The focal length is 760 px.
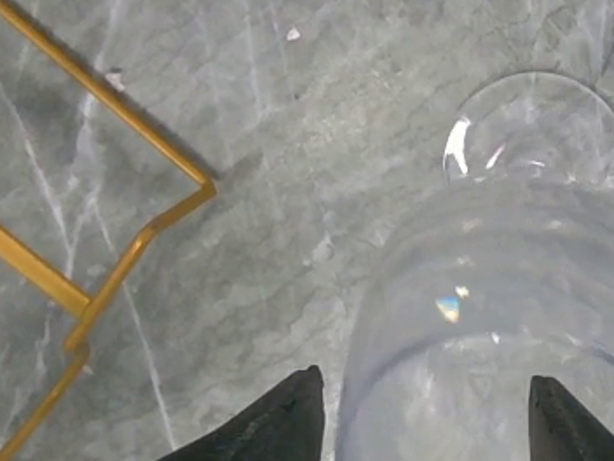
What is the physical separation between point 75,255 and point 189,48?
111mm

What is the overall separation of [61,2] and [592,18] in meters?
0.20

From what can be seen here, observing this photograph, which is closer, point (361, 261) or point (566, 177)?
point (566, 177)

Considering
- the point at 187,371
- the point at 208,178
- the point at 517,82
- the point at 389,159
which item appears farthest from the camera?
the point at 187,371

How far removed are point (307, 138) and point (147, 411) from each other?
163 mm

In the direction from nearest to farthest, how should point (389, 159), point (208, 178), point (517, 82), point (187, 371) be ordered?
point (517, 82)
point (389, 159)
point (208, 178)
point (187, 371)

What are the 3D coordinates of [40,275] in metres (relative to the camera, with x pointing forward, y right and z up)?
(0.301, -0.096, -0.017)

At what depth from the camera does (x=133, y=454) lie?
15.41 inches

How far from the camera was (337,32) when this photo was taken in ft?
0.93

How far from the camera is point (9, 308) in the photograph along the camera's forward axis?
0.38 m

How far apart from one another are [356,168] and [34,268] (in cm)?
12.5

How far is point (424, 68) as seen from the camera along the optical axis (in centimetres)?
27.9

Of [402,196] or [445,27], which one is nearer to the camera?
[445,27]

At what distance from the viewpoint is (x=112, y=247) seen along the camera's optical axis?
0.35m

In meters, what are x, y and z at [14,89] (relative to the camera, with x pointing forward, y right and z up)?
(0.337, -0.115, 0.056)

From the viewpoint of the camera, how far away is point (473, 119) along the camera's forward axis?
0.915 ft

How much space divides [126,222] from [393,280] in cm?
11.8

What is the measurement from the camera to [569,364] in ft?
0.97

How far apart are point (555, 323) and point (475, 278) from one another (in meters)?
0.04

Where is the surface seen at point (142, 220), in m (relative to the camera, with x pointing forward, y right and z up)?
(0.341, -0.068, 0.003)

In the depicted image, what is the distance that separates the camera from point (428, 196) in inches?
11.60

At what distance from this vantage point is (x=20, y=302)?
37.7 centimetres

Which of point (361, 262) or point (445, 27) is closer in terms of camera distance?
point (445, 27)
